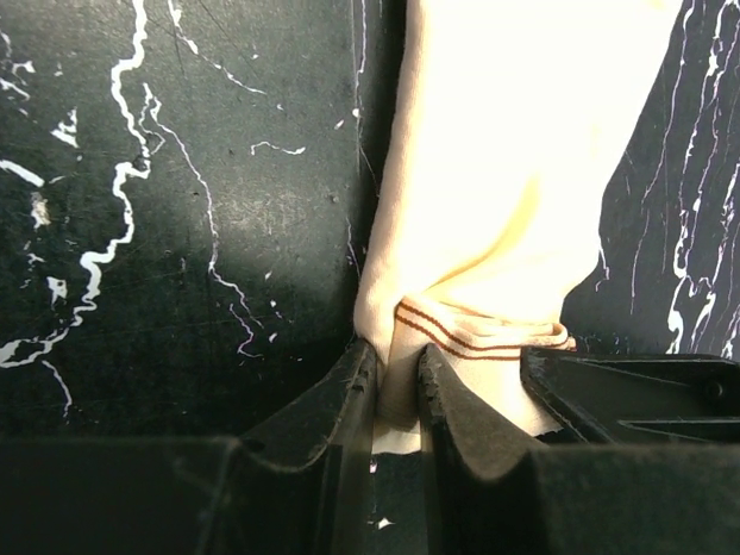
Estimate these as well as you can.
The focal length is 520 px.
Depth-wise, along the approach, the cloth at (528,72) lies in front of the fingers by 5.9 centimetres.
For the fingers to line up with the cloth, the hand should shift 3.8 centimetres to the right.
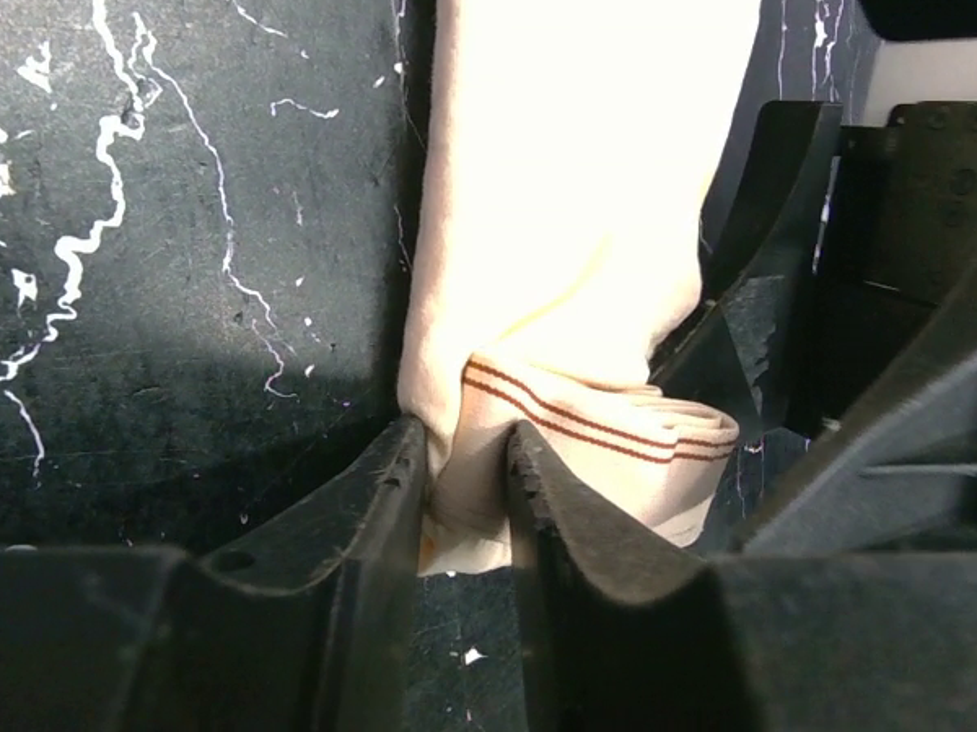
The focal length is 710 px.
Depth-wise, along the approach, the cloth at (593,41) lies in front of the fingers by 6.7 centimetres.
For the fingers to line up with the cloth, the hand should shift 2.9 centimetres to the right.
